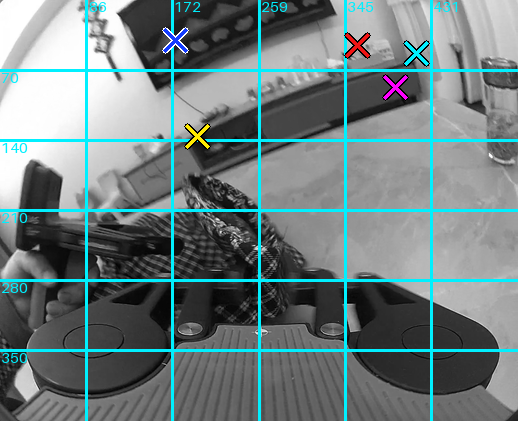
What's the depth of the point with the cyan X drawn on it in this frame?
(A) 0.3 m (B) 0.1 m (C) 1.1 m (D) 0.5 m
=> (C)
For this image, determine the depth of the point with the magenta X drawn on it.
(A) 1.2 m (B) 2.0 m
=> (A)
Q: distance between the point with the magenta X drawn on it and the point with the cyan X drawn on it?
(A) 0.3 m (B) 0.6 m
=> (A)
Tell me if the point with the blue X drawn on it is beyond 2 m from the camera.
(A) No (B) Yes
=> (A)
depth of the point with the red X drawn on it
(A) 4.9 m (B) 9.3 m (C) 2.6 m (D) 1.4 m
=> (D)
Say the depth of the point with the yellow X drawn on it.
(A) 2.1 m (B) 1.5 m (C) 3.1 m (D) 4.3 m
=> (B)
